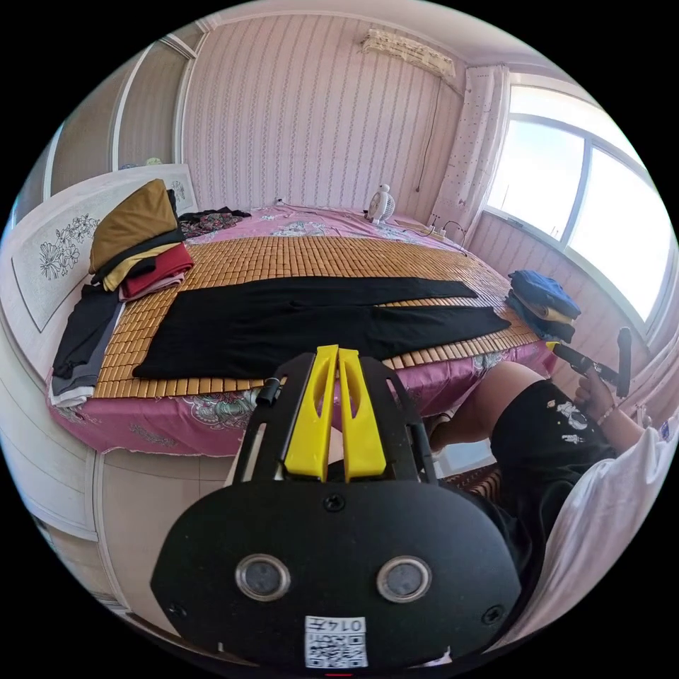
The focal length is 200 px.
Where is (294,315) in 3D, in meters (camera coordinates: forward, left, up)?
(0.514, 0.125, 0.080)

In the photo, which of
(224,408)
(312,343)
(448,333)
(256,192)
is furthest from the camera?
(256,192)

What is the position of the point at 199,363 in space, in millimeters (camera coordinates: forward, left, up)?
(383, 322, -39)

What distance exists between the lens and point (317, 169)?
1789 millimetres

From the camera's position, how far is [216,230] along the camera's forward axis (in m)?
1.129

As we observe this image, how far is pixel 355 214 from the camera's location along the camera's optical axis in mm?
1815

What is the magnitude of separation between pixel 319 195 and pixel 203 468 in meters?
2.814

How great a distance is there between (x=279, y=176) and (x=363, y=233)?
1521 millimetres

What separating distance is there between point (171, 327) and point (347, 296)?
554 mm

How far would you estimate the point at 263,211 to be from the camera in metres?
1.678

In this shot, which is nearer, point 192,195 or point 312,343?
point 312,343

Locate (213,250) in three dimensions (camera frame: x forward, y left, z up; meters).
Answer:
(0.871, 0.696, 0.520)

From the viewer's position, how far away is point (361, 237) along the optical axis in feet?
3.957

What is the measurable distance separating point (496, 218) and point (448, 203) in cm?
71.7

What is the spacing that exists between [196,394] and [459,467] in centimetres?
131.3

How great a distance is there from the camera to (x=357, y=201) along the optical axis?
2191mm

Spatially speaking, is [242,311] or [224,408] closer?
[224,408]

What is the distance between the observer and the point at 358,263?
2.878 ft

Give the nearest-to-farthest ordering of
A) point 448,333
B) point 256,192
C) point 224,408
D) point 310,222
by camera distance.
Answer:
point 224,408 → point 448,333 → point 310,222 → point 256,192

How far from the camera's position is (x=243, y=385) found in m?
0.376

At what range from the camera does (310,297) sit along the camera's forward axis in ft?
1.977

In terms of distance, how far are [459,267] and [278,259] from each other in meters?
1.111

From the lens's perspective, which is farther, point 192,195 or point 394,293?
point 192,195
